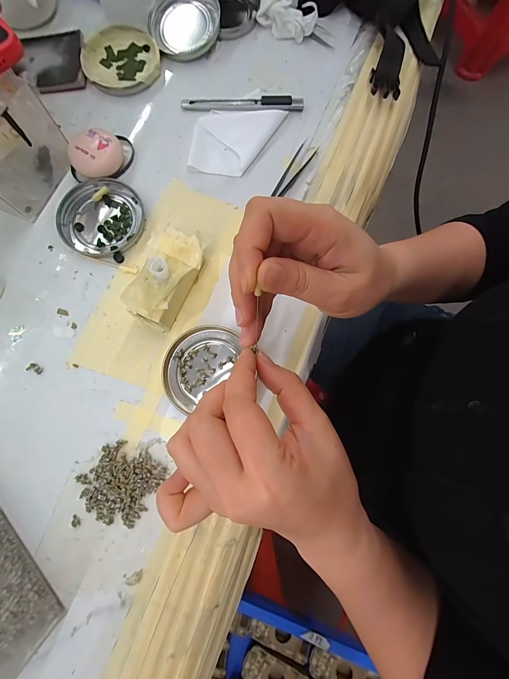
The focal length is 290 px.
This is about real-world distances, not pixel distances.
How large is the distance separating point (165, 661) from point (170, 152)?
436mm

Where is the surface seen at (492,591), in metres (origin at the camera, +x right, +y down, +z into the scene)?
(0.122, 0.129, 0.149)

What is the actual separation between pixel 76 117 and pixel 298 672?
79.8 centimetres

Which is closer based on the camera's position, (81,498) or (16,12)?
(81,498)

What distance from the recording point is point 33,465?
0.798ft

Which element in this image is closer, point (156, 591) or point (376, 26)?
point (156, 591)

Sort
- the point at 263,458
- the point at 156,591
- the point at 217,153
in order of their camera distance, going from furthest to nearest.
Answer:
1. the point at 217,153
2. the point at 156,591
3. the point at 263,458

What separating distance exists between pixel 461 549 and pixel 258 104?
16.07 inches

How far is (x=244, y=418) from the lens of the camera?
0.467 feet

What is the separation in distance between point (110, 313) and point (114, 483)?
14.5cm

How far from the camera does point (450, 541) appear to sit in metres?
0.18

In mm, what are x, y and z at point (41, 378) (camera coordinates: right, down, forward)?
(-186, 34, 255)

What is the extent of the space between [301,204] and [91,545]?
29.2cm

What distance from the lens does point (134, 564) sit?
232 millimetres

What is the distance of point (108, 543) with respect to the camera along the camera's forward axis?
23.4 cm

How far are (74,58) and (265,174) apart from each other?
0.785 ft

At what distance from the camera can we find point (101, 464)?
23.8cm

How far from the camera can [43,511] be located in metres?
0.24

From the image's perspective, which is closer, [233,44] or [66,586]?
[66,586]

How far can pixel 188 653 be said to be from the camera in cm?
21.6

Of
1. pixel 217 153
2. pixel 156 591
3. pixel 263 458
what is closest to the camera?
pixel 263 458

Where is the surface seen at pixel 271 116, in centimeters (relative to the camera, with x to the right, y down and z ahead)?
(1.7, -23.0, 30.0)

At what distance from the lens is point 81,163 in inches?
10.80
